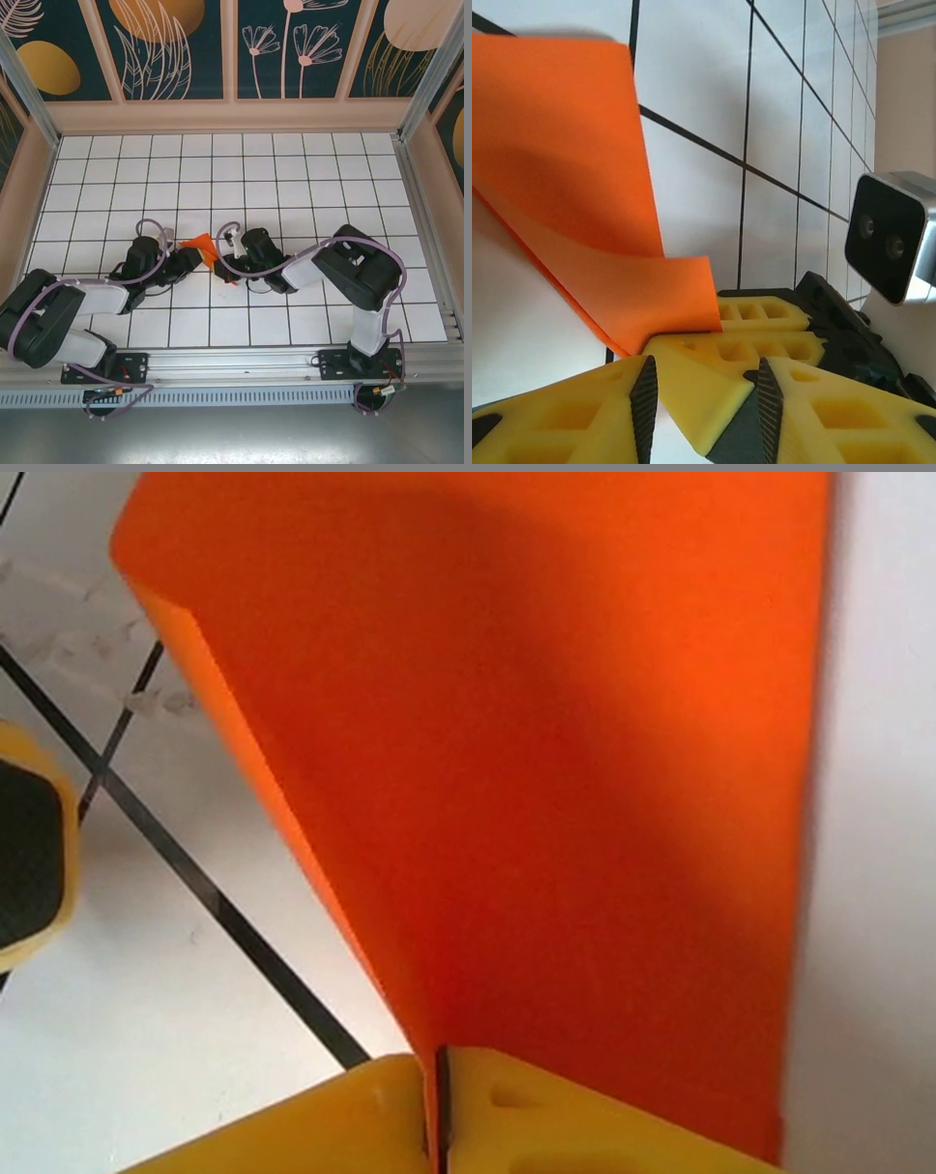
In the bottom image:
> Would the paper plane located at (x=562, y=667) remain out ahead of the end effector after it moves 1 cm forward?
yes
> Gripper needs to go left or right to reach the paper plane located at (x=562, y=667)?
right
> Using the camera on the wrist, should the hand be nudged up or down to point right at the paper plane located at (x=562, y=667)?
up
